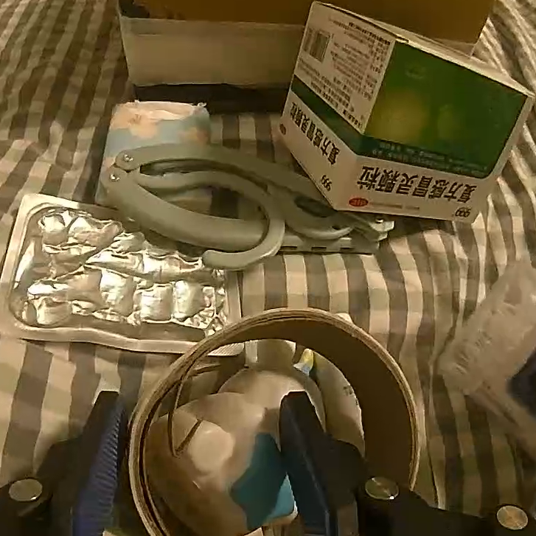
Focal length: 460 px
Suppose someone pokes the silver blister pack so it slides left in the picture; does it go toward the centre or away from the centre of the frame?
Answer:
away from the centre
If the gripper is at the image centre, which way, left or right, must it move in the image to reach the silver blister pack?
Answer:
left
